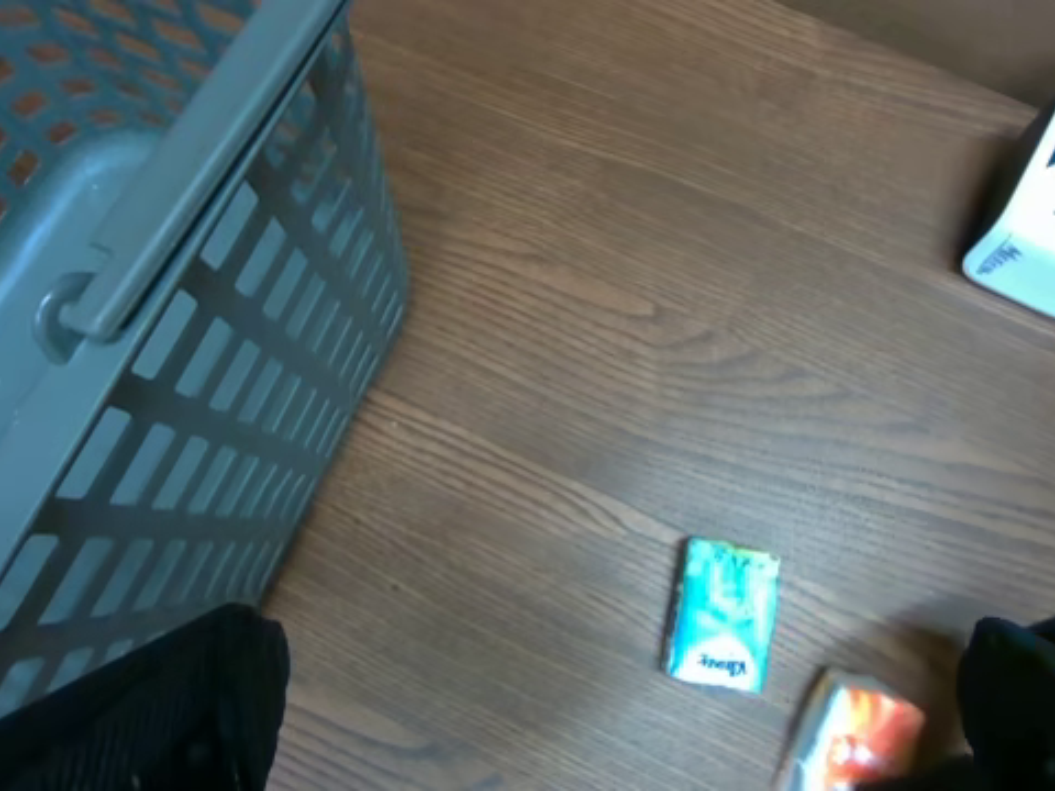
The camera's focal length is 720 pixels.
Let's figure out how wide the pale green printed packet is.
About 2.0 inches.

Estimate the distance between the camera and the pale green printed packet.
About 15.2 inches.

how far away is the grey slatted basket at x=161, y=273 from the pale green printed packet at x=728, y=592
About 12.2 inches.

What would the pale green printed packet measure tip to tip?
About 2.9 inches.

